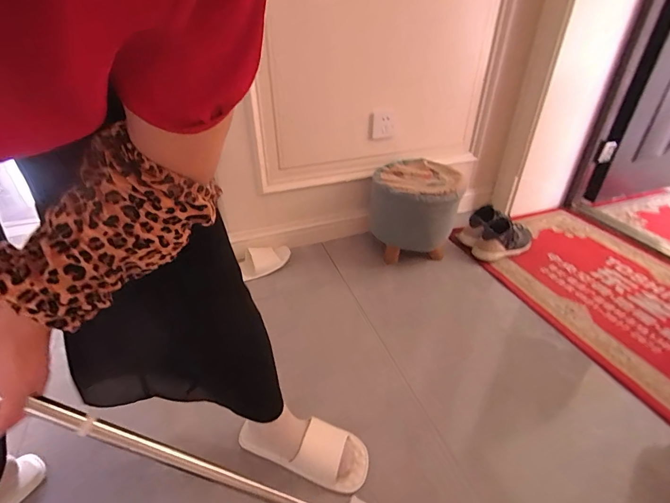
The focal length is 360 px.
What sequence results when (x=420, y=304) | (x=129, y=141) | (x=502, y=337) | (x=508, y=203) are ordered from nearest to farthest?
(x=129, y=141)
(x=502, y=337)
(x=420, y=304)
(x=508, y=203)

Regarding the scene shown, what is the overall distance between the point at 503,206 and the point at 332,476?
50.05 inches

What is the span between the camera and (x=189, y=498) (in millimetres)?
656

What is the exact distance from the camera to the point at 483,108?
4.686 feet

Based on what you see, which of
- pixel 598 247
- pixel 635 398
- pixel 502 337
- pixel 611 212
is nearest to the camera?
pixel 635 398

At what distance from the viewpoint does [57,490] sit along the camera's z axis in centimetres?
68.8

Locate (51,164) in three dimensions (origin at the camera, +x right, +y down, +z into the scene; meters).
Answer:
(-0.392, -0.121, 0.498)

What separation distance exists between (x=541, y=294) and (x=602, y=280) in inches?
10.24

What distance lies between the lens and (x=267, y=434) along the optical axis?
69.4 centimetres

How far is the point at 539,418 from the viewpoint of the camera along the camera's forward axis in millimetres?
877

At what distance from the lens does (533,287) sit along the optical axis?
1.11 m

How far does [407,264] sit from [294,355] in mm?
521

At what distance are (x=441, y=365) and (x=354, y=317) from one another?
0.28 metres

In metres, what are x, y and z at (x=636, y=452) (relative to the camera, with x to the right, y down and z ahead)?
(0.627, 0.418, 0.748)

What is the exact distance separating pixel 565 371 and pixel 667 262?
638 millimetres

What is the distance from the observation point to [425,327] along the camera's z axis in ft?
3.65

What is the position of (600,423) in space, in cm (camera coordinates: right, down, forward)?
(60.5, 39.3, 82.1)

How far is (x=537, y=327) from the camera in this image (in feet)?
3.31

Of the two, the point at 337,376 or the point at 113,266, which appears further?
the point at 337,376

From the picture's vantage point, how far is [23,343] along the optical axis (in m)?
0.33

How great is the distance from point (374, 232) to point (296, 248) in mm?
289

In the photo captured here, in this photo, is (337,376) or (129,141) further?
(337,376)

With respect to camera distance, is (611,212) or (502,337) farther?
(611,212)
